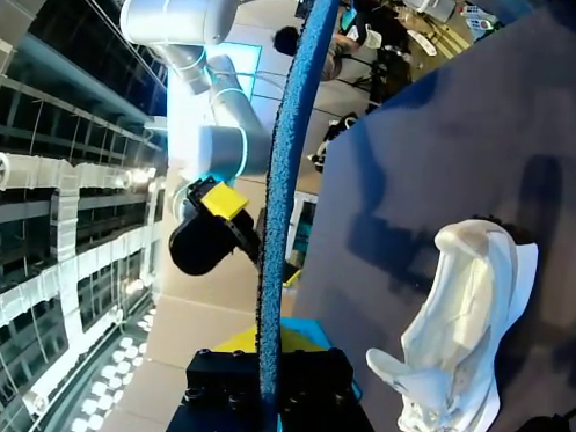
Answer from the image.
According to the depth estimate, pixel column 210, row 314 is 2.48 m from the camera.
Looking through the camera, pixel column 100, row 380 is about 3.70 m away.
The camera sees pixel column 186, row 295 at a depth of 2.51 m.
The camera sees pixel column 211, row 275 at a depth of 2.48 m.
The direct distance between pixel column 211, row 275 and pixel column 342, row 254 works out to 2.13 m.
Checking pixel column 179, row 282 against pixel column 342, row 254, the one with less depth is pixel column 342, row 254.
